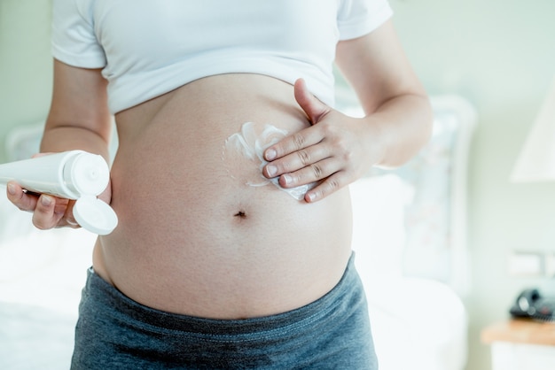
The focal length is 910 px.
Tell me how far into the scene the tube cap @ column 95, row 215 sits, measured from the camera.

It's about 1.08 metres away.

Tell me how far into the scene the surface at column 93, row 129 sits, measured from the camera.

It's about 1.44 metres away.

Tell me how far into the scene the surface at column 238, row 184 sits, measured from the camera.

It's about 1.19 metres away.

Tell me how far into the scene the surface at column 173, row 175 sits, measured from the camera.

It's about 1.20 metres away.

